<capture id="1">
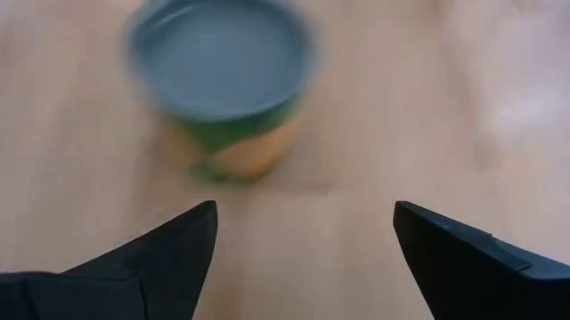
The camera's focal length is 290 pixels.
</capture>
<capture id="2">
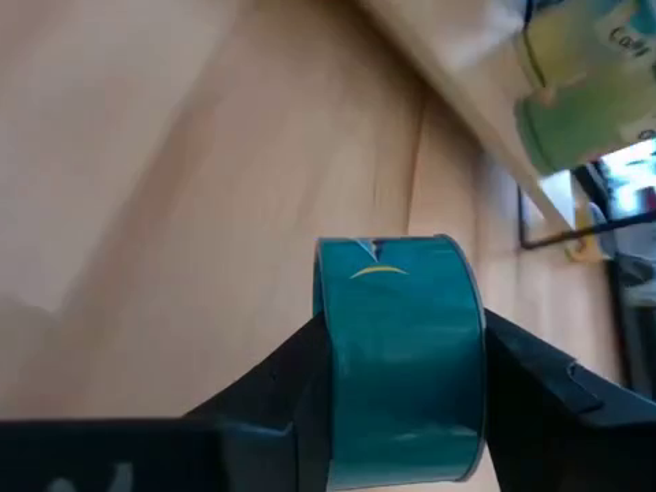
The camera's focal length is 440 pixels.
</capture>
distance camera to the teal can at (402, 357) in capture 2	87 millimetres
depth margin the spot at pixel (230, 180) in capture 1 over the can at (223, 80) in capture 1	36 millimetres
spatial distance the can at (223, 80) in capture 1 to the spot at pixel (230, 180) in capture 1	52 millimetres
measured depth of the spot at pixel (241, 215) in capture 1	132 millimetres
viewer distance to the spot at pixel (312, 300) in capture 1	120 millimetres
